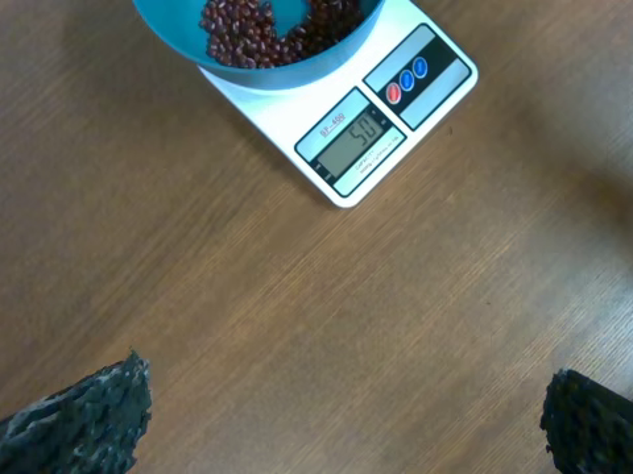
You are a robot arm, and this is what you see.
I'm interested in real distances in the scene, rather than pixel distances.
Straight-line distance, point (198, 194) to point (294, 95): 10.9 centimetres.
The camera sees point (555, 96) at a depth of 32.7 centimetres.
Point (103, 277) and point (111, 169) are 8.7 centimetres apart.
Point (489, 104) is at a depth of 33.2 centimetres.
